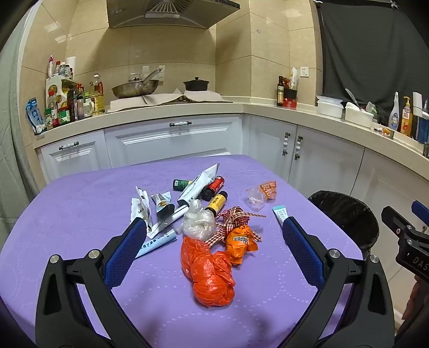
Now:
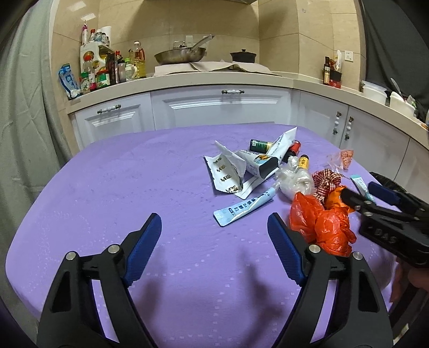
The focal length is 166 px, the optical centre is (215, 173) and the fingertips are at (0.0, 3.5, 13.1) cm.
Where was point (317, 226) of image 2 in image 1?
[192, 268]
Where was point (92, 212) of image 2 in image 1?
[50, 244]
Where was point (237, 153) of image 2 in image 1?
[153, 197]
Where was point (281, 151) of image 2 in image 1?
[194, 192]
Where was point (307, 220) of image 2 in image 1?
[189, 262]
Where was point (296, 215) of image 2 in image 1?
[184, 256]
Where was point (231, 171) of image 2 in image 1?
[146, 213]
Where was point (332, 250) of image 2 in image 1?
[200, 291]
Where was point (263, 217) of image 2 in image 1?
[163, 255]
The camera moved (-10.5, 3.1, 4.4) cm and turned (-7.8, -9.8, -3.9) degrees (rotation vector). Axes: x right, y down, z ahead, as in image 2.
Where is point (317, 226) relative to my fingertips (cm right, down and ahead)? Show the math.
Same point in image 1: (192, 268)
Lens distortion: too large to triangulate
Depth ≈ 13.7 cm
Right of the camera ≈ 10.2 cm
Down from the camera ≈ 5.4 cm
Offset = (right, down, depth) - fingertips = (10.2, 5.4, 13.7) - (0.0, 3.5, 13.1) = (10.2, 1.9, 0.6) cm
Between the fingers? no
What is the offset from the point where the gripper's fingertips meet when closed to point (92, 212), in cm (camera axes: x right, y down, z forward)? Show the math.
Same point in image 1: (50, 244)
Lens distortion: too large to triangulate
Depth ≈ 19.6 cm
Right of the camera ≈ -18.7 cm
Down from the camera ≈ 6.0 cm
Offset = (right, down, depth) - fingertips = (-18.7, 6.0, 19.6) - (0.0, 3.5, 13.1) = (-18.7, 2.5, 6.5) cm
Between the fingers? no
